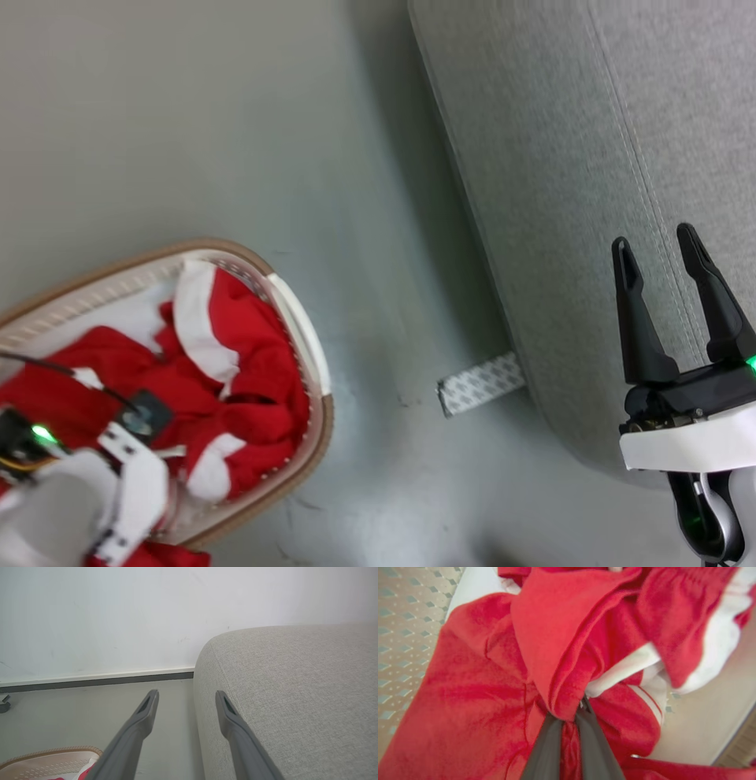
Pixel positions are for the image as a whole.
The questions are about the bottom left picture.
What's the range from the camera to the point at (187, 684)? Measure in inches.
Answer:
28.1 in.
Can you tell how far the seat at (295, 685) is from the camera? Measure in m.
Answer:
0.187 m.
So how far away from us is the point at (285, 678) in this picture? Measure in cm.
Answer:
19.9 cm.
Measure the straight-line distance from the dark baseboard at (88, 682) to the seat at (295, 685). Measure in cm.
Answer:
81.3 cm.
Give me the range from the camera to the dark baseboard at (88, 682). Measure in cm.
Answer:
69.9 cm.
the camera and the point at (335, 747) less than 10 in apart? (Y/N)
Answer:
Y.
